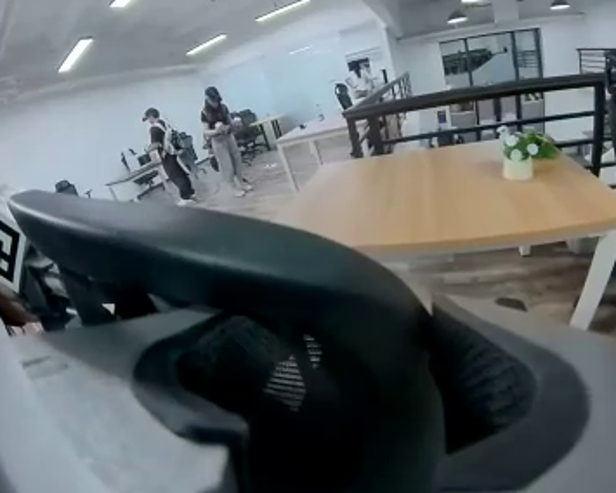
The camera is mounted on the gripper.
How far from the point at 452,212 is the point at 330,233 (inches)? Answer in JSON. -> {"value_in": 15.5}
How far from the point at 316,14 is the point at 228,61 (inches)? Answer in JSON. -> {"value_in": 97.7}
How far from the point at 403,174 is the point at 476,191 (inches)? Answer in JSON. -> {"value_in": 13.9}
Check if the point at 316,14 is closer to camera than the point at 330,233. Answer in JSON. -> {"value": false}
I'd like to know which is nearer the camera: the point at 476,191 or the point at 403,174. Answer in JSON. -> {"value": "point at 476,191"}
